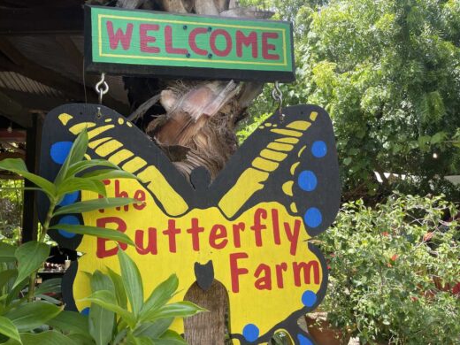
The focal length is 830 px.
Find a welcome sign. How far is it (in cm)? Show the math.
Pixel: (187, 45)
Opposite edges: (85, 38), (292, 54)
Span in pixels = √((292 − 85)² + (54 − 38)²) = 208 px
Physical span ≈ 51.0 cm
Depth = focal length × physical span ÷ span in pixels = 830 × 51.0 ÷ 208 = 203.5 cm
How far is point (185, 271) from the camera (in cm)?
195.9
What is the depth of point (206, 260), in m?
1.973
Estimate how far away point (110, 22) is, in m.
1.984
